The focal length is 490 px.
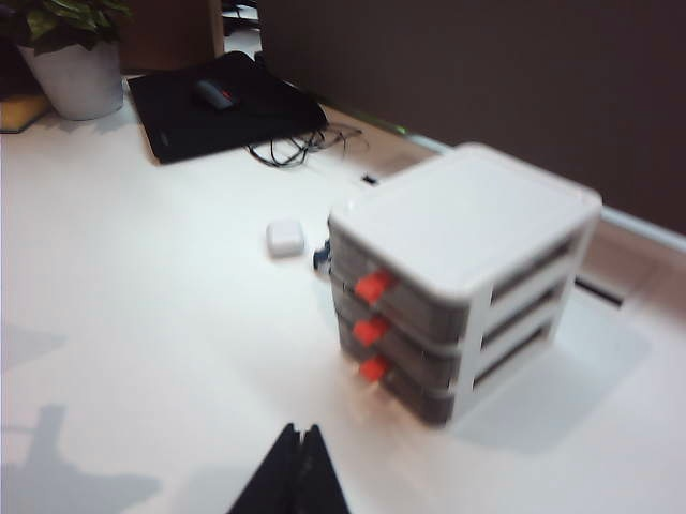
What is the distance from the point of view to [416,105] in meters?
0.73

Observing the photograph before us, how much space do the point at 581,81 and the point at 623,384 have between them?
32.1cm

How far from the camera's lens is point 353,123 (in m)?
0.84

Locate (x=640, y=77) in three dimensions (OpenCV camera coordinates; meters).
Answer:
(0.290, -0.177, 0.487)

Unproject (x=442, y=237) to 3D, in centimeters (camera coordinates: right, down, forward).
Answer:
(6.3, -1.2, 33.2)

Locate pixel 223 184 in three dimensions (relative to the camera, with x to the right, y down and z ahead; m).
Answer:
(-0.179, -0.101, 0.696)

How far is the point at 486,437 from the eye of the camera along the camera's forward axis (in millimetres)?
385

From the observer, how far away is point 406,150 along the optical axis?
759 millimetres

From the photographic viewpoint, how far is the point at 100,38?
0.79 meters

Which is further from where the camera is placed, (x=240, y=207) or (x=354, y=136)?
(x=354, y=136)

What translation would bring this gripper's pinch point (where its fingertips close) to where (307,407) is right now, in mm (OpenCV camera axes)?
(-27, 91, 316)

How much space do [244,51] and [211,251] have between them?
73.5 centimetres

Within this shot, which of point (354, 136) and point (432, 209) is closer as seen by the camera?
point (432, 209)

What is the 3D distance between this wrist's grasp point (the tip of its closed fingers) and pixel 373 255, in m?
0.23

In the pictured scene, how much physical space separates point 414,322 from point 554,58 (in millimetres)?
386

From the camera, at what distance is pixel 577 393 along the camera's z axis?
1.357ft

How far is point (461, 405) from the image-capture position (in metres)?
0.38

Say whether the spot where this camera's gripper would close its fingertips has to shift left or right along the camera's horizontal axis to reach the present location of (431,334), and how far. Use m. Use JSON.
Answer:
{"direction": "right", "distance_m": 0.063}

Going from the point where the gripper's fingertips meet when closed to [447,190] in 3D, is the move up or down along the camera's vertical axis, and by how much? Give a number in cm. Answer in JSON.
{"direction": "up", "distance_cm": 8.8}

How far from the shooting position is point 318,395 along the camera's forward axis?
420mm

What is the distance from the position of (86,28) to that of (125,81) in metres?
0.28

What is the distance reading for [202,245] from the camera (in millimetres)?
589

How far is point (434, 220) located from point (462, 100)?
37.9 centimetres

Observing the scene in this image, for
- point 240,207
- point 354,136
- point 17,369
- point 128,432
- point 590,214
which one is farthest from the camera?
point 354,136

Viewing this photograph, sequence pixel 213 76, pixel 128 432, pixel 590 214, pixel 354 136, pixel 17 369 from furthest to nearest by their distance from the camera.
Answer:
1. pixel 213 76
2. pixel 354 136
3. pixel 17 369
4. pixel 128 432
5. pixel 590 214

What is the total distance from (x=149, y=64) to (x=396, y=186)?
0.85 meters
